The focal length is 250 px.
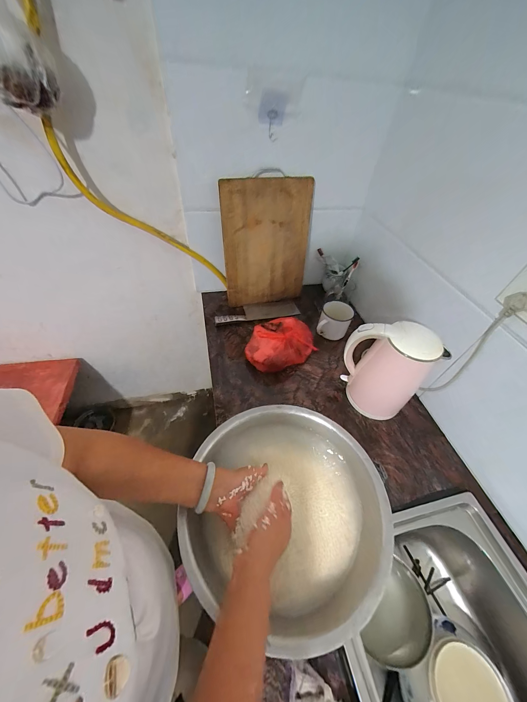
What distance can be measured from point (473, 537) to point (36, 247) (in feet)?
4.54

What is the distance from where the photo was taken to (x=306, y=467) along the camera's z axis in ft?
1.72

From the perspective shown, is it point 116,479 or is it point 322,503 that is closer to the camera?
point 116,479

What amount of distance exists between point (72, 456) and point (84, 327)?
33.69 inches

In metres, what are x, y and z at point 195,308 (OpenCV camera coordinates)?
(-0.282, -0.176, 1.041)

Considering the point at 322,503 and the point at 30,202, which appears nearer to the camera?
the point at 322,503

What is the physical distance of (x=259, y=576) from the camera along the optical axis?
1.023ft

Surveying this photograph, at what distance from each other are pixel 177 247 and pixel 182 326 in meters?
0.35

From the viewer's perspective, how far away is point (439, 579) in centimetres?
60.2

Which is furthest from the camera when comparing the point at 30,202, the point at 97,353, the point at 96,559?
the point at 97,353

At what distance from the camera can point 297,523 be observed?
0.47 m

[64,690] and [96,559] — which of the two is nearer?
[64,690]

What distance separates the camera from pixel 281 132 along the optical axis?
0.63 metres

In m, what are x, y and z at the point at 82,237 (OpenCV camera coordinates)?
(-0.560, -0.351, 0.778)

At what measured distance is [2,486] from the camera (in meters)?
0.18

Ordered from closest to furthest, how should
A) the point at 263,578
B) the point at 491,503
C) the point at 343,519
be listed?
the point at 263,578
the point at 343,519
the point at 491,503

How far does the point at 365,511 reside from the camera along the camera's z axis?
0.48 metres

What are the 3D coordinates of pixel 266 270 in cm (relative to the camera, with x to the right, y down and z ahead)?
(1.0, -27.3, 86.0)

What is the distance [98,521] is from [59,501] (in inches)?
1.60

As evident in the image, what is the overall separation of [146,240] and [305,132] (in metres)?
0.55

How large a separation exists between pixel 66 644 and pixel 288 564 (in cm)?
36.2

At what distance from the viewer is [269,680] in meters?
0.39

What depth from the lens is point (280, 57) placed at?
0.50m
